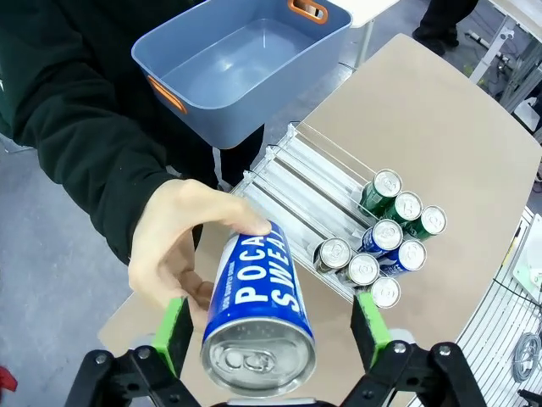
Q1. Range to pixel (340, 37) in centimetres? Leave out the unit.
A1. 38.2

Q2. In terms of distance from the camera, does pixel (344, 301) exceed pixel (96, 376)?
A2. yes

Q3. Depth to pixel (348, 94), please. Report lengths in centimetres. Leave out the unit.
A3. 72.2

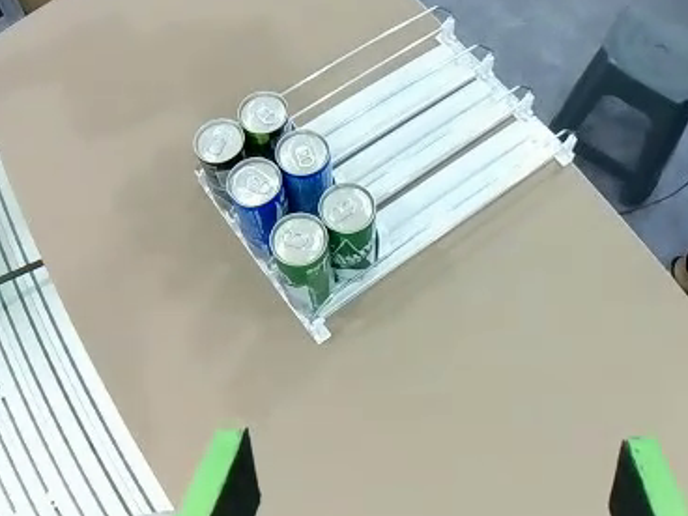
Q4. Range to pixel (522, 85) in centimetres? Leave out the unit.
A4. 189.2

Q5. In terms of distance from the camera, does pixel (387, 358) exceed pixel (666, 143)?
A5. no

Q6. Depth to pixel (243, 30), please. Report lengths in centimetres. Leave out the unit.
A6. 87.2

